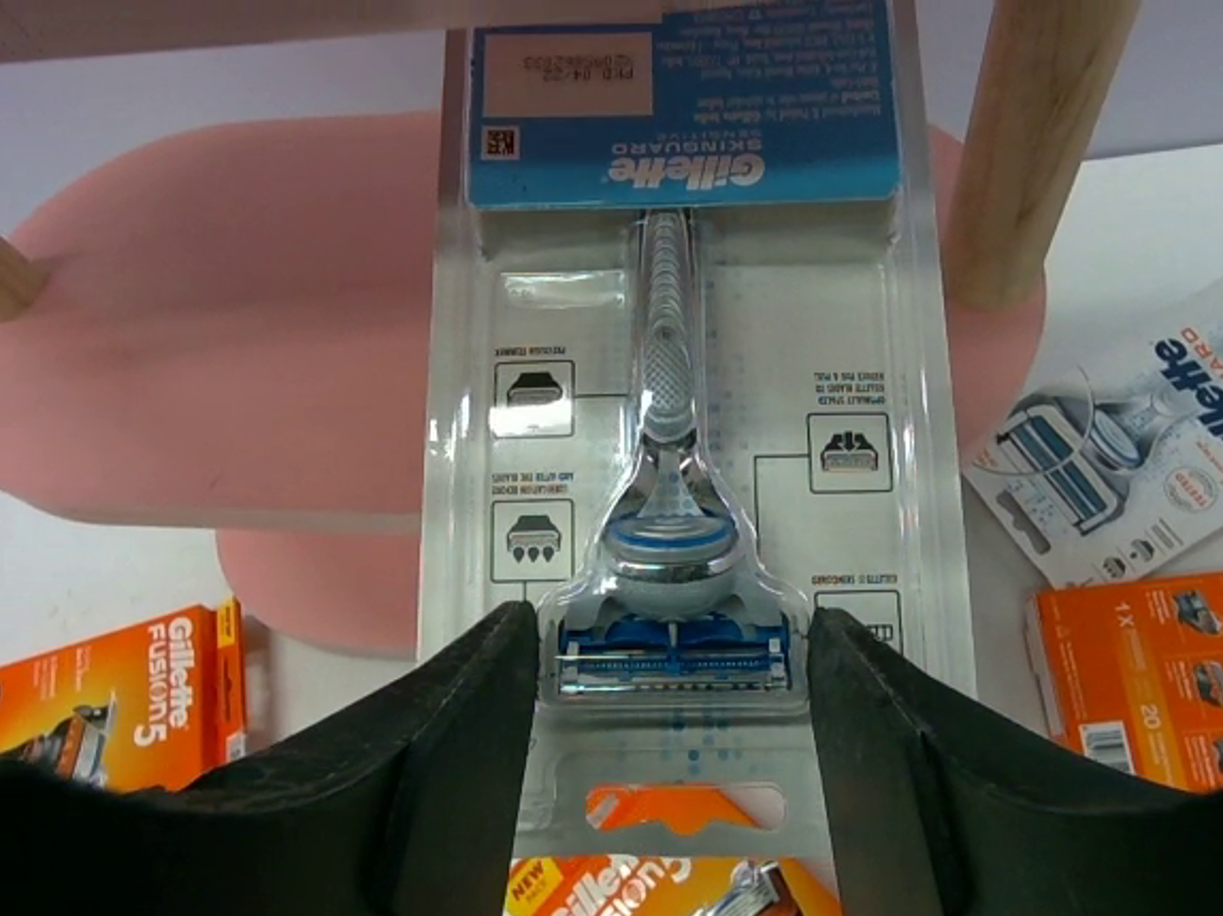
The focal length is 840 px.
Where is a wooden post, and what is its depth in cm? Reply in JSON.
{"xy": [1051, 56], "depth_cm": 17.9}
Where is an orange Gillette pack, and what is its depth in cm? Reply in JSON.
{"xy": [137, 706], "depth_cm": 42.0}
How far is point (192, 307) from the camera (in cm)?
30.0
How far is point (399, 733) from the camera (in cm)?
8.6
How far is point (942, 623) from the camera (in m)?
0.149
